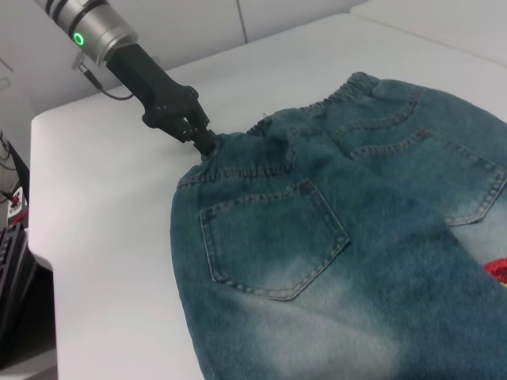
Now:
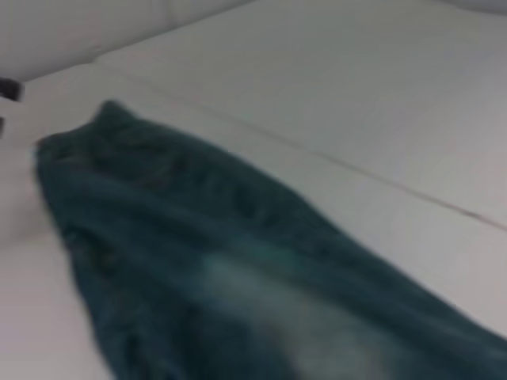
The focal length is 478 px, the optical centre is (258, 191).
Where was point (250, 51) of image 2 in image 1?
out of view
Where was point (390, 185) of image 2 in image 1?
out of view
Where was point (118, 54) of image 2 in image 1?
[371, 0]
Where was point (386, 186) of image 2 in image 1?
out of view
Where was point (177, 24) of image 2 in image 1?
out of view
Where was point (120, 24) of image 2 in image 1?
out of view
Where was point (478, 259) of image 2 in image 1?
out of view
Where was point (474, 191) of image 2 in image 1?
out of view
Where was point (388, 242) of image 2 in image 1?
out of view
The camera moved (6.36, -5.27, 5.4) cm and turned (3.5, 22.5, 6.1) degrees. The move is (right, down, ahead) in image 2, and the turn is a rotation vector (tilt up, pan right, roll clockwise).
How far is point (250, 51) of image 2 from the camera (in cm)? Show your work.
In image 1: out of view, so can't triangulate
Depth ≈ 82.9 cm
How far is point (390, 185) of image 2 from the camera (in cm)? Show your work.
In image 1: out of view, so can't triangulate
Depth ≈ 46.5 cm
